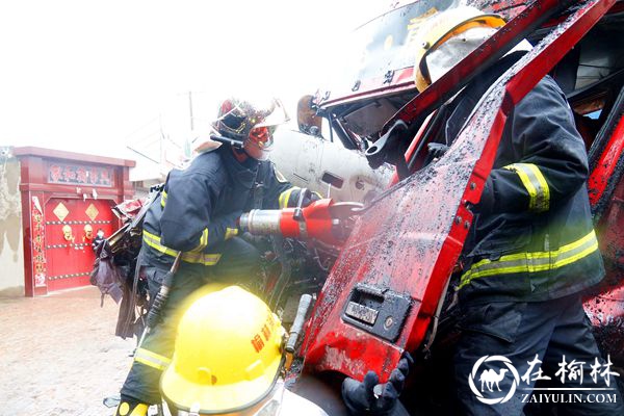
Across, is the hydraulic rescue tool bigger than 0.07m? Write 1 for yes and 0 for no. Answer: 1
